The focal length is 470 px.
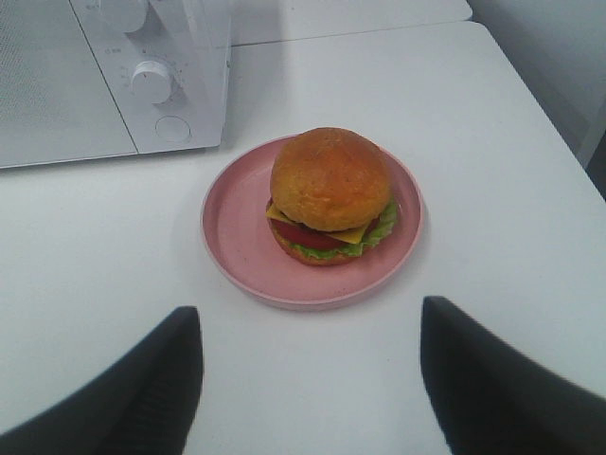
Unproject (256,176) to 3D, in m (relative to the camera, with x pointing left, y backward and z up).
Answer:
(0.050, -0.496, 0.035)

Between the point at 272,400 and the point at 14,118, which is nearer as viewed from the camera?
the point at 272,400

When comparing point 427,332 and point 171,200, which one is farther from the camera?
point 171,200

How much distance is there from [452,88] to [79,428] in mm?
602

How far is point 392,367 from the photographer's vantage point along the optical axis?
1.176ft

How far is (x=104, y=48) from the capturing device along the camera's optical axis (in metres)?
0.434

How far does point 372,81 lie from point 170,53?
28.0 centimetres

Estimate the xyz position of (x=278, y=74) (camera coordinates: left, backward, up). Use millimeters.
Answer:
(34, -649, 186)

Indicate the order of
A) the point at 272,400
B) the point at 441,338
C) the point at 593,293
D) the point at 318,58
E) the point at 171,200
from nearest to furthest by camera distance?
the point at 441,338 → the point at 272,400 → the point at 593,293 → the point at 171,200 → the point at 318,58

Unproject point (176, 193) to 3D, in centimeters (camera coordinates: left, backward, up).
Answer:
(13.5, -50.5, 1.8)

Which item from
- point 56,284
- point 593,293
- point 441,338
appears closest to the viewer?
point 441,338

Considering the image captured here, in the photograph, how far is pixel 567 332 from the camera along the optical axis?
1.208ft

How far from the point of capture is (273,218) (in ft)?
1.343

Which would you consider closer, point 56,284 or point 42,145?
point 56,284

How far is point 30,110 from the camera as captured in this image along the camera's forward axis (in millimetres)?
477

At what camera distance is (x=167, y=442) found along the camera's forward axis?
93mm

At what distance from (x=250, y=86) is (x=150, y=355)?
0.578 meters

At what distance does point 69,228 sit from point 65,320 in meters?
0.110

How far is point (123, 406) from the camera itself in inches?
2.92

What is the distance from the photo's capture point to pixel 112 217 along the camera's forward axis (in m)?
0.488

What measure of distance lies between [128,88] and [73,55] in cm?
5.3

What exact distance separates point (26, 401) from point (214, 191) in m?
0.227

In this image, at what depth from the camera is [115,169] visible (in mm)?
539
